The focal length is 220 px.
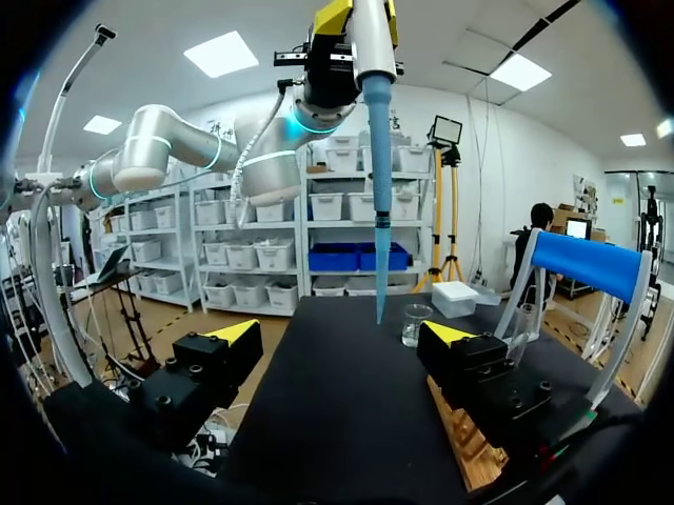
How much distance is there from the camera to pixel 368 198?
172.1 cm

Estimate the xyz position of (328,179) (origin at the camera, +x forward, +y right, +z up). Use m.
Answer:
(2.207, -0.138, 0.681)

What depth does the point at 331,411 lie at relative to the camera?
27.3cm

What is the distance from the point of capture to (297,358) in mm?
415

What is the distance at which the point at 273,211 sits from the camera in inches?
74.79

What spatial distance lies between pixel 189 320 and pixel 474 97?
14.346 feet

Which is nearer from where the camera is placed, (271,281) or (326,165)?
(326,165)

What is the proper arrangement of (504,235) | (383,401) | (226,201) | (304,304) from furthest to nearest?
1. (504,235)
2. (226,201)
3. (304,304)
4. (383,401)

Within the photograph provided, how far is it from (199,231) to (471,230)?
3.263 m

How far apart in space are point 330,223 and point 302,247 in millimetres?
315

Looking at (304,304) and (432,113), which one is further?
(432,113)

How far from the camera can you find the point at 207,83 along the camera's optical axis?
1717 millimetres

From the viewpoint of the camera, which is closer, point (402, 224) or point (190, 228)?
point (402, 224)

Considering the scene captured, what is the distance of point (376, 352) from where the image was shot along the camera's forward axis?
43.2 cm

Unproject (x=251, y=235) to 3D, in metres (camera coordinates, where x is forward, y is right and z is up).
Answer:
(2.355, -1.014, 0.121)

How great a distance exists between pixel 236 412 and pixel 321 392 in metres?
1.055

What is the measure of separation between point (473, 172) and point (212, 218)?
9.649 feet

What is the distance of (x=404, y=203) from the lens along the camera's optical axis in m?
1.796

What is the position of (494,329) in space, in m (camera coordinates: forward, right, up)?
(0.448, 0.398, -0.219)

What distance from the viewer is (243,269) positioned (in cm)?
191.2

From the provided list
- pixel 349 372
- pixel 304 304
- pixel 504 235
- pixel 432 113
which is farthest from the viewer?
pixel 504 235

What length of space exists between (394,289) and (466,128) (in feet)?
7.027

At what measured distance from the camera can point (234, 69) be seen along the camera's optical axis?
156.4 centimetres
